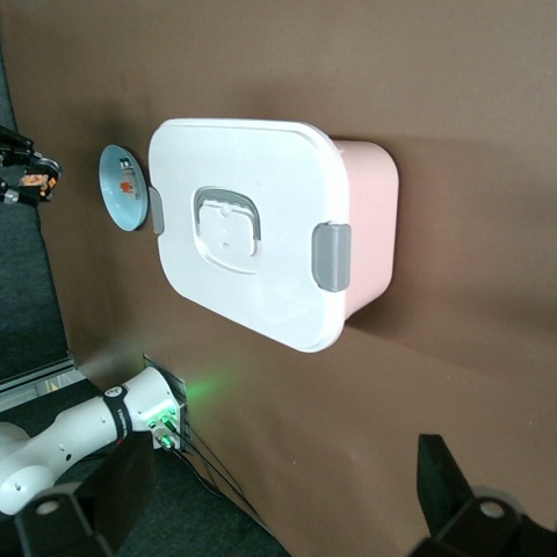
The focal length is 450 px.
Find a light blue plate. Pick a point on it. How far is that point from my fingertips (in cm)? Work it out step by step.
Where the fingertips would meet: at (291, 444), depth ~ 16.4 cm
Light blue plate: at (123, 185), depth ~ 94.9 cm
Forward = object depth - fingertip depth = 94.9 - 16.4 = 78.5 cm
Right of the fingertips ~ -40.8 cm
Down from the fingertips ~ -26.3 cm
Total distance = sqrt(forward**2 + right**2 + down**2) = sqrt(78.5**2 + (-40.8)**2 + (-26.3)**2) = 92.3 cm
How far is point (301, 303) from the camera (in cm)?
46.3
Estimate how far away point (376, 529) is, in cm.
71.5
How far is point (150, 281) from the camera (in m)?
1.02
